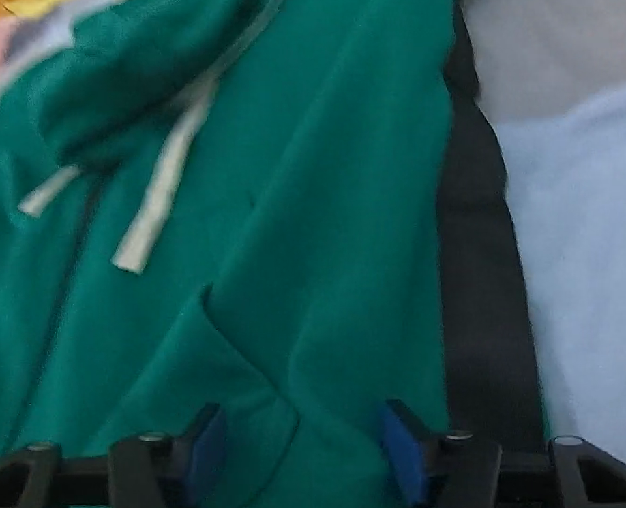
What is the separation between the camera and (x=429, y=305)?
0.176 meters

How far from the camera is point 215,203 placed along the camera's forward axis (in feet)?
0.832

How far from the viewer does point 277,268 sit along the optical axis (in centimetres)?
18.3

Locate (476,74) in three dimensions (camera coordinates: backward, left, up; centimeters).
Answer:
(-25.3, -8.9, 9.9)

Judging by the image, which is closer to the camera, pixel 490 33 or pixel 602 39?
pixel 602 39

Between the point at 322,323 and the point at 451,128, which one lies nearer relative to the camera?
the point at 322,323

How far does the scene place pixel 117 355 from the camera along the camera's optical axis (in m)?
0.223

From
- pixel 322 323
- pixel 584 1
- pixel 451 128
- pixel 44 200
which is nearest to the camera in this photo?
pixel 322 323

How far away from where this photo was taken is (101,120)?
0.968ft

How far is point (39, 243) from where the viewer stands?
12.09 inches

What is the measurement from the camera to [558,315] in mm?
167

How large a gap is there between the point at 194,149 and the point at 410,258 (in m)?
0.162

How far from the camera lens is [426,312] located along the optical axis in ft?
0.574

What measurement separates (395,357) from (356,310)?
20mm

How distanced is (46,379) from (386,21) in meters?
0.252

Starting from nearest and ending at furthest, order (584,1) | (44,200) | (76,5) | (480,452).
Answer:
(480,452), (584,1), (44,200), (76,5)

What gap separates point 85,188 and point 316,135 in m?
0.198

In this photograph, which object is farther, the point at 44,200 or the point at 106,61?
the point at 44,200

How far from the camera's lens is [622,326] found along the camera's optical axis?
0.153m

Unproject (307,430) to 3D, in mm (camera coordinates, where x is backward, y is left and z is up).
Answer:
(-142, 2, -52)

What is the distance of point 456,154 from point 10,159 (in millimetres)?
425

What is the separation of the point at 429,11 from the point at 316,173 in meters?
0.115

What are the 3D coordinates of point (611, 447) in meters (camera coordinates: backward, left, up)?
(-0.134, -0.098, -0.060)
